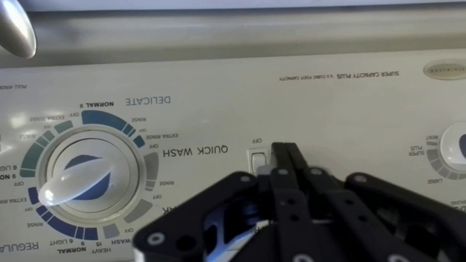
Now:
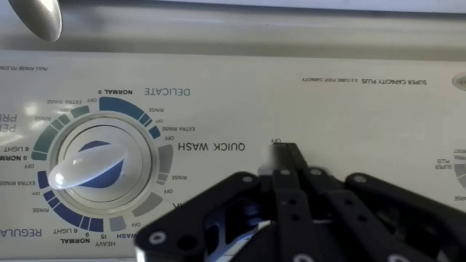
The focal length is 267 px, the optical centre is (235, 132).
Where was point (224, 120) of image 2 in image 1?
[206, 125]
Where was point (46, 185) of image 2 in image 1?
[37, 201]
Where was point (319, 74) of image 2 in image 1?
[295, 72]
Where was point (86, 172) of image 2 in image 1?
[74, 187]
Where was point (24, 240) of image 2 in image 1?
[22, 254]
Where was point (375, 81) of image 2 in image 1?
[350, 76]
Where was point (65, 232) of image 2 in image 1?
[61, 243]
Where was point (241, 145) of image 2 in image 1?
[223, 147]
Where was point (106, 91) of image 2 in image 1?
[87, 104]
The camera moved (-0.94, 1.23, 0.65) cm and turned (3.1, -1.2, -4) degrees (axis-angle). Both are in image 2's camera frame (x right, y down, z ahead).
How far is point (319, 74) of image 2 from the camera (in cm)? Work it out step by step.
In image 1: (295, 72)
Lens distortion: small
Without the rotation = (295, 72) rotated by (-3.1, 1.2, 4) degrees = (304, 91)
Disparity in y = 91 - 74 = 17 px
Pixels from centre = 91 - 132 = -41 px
Depth = (focal length * move down - pixels from centre * move ahead) / disparity = (267 * 1.23 - (-41) * 0.65) / 17 = (328.41 - (-26.65)) / 17 = 355.06 / 17 = 20.9 cm
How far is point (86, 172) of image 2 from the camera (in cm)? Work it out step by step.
In image 1: (74, 187)
Lens distortion: small
Without the rotation = (74, 187) rotated by (-3.1, 1.2, 4) degrees = (76, 190)
Disparity in y = 190 - 172 = 18 px
Pixels from centre = 190 - 132 = 58 px
Depth = (focal length * move down - pixels from centre * move ahead) / disparity = (267 * 1.23 - 58 * 0.65) / 18 = (328.41 - 37.7) / 18 = 290.71 / 18 = 16.2 cm
